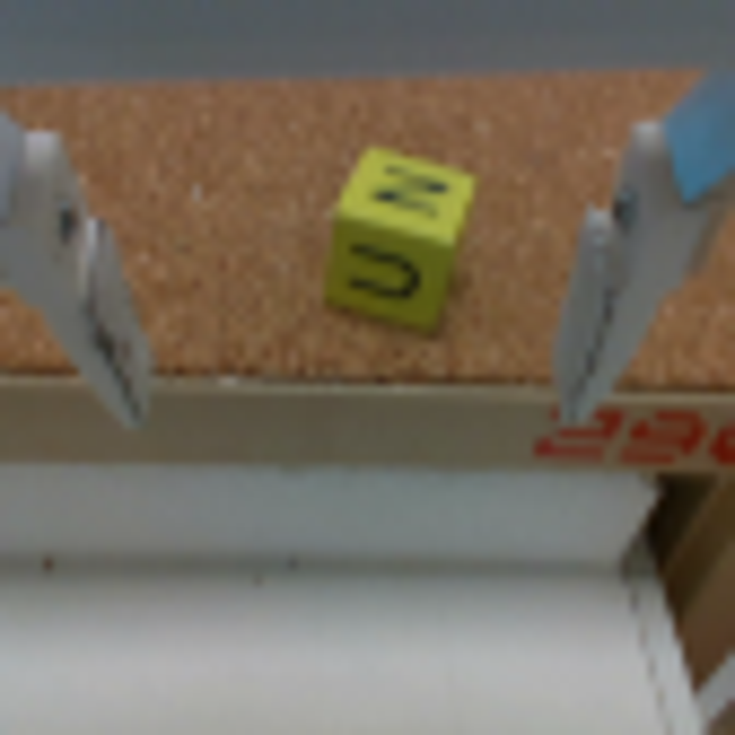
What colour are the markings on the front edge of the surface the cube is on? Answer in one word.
Red
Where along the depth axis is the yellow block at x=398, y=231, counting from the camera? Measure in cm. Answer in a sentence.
The yellow block at x=398, y=231 has a depth from the camera of 25.8 centimeters.
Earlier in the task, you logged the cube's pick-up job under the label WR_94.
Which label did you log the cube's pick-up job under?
You logged the cube's pick-up job under the label WR_94.
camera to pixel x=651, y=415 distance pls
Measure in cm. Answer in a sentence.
The scene depth at pixel x=651, y=415 is 28.3 centimeters.
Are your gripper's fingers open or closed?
Open, wide apart
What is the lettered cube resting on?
The lettered cube is resting on a speckled brown, cork-like surface.
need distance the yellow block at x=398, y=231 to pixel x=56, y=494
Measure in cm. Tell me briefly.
Straight-line distance, the yellow block at x=398, y=231 to pixel x=56, y=494: 15.1 centimeters.
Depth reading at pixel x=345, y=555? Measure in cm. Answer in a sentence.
Seen from the camera, pixel x=345, y=555 lies at a depth of 35.0 centimeters.
